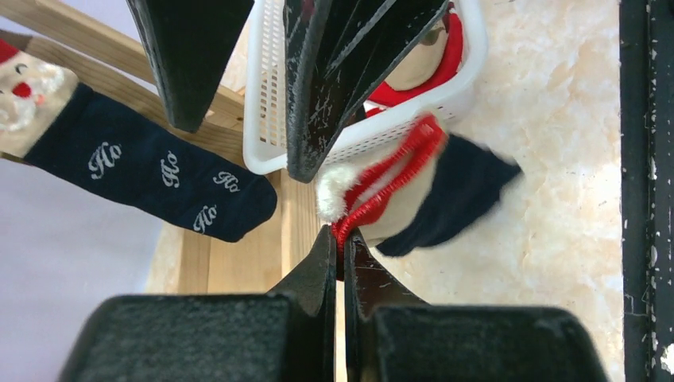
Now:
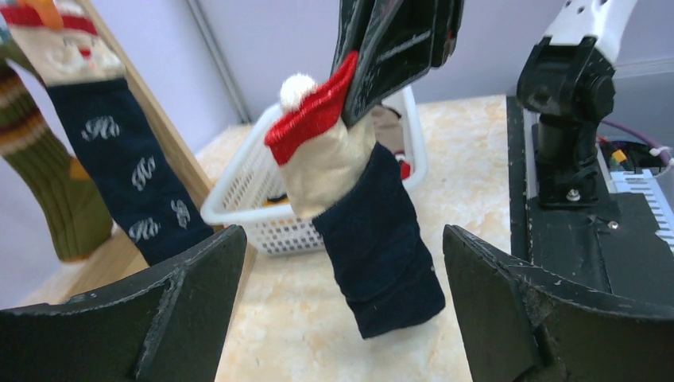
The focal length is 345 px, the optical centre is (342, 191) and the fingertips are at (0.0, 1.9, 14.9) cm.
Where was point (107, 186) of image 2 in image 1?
[149, 205]
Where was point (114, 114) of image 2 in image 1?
[105, 137]
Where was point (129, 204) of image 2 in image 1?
[177, 205]
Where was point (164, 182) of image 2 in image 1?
[194, 165]
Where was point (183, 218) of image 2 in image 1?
[232, 183]
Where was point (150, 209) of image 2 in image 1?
[198, 197]
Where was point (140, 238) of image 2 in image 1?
[205, 227]
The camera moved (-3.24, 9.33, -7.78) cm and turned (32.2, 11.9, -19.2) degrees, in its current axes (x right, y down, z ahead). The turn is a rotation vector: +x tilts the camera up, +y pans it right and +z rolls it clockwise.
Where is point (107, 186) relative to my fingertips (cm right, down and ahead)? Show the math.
Match in image 1: (149, 205)
Lens distortion: small
Without the rotation = (149, 205) rotated by (-32.2, -11.9, 19.2) degrees = (-31, 335)
Shift in y = 335 - 186 = 149 px
Pixels from centre = 335 - 191 = 144 px
Depth = (focal length * move down - pixels from centre * move ahead) / shift = (345 * 9.33 - 144 * (-7.78)) / 149 = (3218.85 - (-1120.32)) / 149 = 4339.17 / 149 = 29.1 cm
Right of the camera: about -20.1 cm
Down from the camera: about -0.4 cm
Offset = (right, down, depth) - fingertips = (-20.1, -0.4, 29.1) - (0.0, 1.9, 14.9) = (-20.1, -2.3, 14.2) cm
Between the fingers? no
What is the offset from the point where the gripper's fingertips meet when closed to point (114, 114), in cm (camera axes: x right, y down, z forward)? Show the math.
Match in image 1: (105, 137)
Lens distortion: small
Without the rotation = (105, 137) rotated by (-32.2, -11.9, 19.2) degrees = (-17, 236)
Shift in x = -17 - 114 = -131 px
Pixels from centre = -17 - 342 = -359 px
Depth = (focal length * move right - pixels from centre * move ahead) / shift = (345 * (-3.24) - (-359) * (-7.78)) / (-131) = (-1117.8 - 2793.02) / (-131) = -3910.82 / (-131) = 29.9 cm
Right of the camera: about -20.1 cm
Down from the camera: about -6.7 cm
Offset = (right, down, depth) - fingertips = (-20.1, -6.7, 29.9) - (0.0, 1.9, 14.9) = (-20.1, -8.6, 15.0) cm
Between the fingers? no
